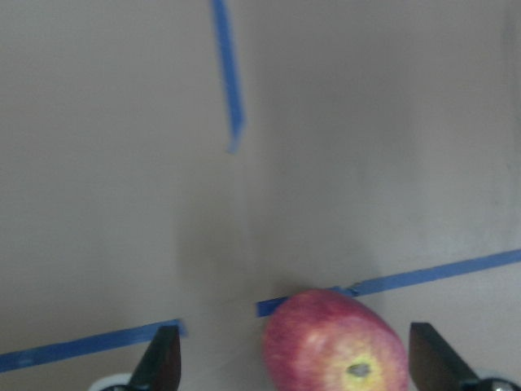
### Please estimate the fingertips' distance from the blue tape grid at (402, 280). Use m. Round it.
About 0.14 m.

